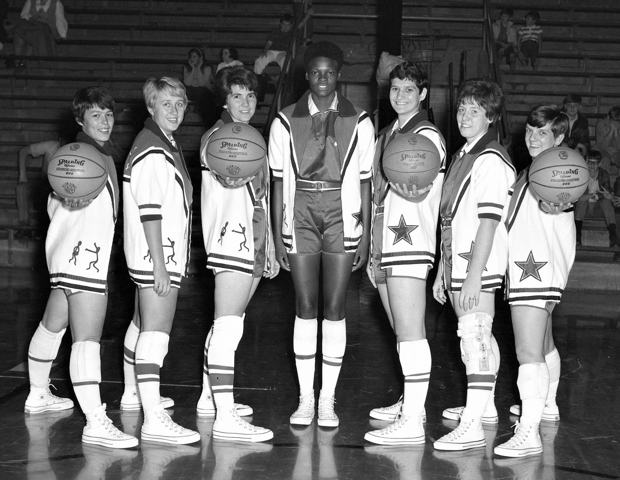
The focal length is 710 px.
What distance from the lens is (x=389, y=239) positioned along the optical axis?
9.95 feet

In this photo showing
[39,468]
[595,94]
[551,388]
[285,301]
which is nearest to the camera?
[39,468]

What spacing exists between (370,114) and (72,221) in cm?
620

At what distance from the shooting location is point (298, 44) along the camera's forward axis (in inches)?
351

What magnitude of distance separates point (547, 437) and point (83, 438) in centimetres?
203

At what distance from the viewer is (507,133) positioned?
7117 mm

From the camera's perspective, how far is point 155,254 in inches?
115

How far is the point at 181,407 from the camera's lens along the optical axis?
3.48 meters

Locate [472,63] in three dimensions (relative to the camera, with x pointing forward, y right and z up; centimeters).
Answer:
(797, 183, 199)

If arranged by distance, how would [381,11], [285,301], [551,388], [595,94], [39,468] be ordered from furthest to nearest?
1. [595,94]
2. [381,11]
3. [285,301]
4. [551,388]
5. [39,468]

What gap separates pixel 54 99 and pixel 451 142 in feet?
18.7

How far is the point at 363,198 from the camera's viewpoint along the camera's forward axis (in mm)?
3221

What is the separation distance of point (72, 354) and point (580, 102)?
24.8 feet

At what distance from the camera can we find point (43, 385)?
3.38 metres

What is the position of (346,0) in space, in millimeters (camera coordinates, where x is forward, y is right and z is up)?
(11133, 574, 3776)

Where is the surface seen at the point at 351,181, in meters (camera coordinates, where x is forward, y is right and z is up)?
(3.17, 0.19, 0.26)

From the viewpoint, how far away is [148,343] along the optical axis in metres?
3.00

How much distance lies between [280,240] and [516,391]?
1.59 metres

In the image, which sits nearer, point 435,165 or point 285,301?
point 435,165

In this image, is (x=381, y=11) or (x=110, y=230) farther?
(x=381, y=11)

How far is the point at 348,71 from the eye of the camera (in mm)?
9172

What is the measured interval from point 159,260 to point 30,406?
1.07m

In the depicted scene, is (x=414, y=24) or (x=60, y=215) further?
(x=414, y=24)
